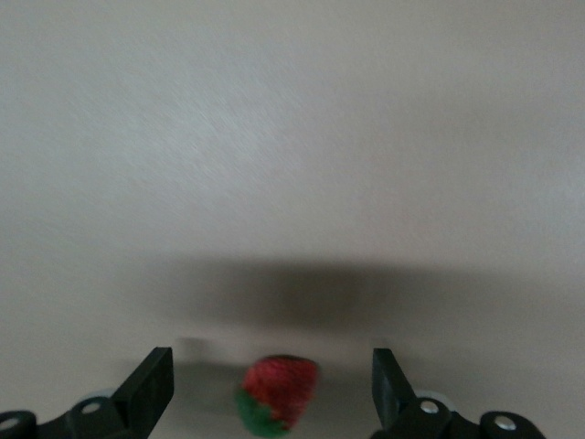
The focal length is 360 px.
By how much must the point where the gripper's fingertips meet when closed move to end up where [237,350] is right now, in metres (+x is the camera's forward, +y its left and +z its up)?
(0.009, 0.018, 0.000)

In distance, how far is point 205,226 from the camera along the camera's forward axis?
6.73 inches

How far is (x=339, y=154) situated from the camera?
0.566ft

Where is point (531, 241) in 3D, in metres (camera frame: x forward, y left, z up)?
(0.178, -0.120, -0.009)

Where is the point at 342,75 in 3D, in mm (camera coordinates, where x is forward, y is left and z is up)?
(172, -23, 72)

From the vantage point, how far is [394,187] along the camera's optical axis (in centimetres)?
17.4

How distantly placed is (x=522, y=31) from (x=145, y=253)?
0.215m

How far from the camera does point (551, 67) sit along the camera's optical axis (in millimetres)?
176

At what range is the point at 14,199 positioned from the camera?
0.166 meters

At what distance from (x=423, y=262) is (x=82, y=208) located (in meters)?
0.168

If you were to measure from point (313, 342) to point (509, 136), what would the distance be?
0.142m

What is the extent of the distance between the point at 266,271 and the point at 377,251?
5.5cm

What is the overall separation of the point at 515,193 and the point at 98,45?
216 mm

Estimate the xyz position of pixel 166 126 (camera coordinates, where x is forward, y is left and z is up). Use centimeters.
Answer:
(16.9, 6.1, 4.6)

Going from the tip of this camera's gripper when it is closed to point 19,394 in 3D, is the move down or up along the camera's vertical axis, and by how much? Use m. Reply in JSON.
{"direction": "down", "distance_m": 0.020}

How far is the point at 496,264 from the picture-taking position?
17.8cm

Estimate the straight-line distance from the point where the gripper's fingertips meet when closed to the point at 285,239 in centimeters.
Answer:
5.6

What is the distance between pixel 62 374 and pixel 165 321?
5.6cm

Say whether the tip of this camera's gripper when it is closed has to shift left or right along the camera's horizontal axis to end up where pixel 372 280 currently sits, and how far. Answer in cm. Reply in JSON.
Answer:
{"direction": "right", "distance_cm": 4.8}

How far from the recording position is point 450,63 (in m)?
0.173

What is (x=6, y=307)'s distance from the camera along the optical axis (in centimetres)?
16.8

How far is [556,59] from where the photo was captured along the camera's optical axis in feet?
0.576
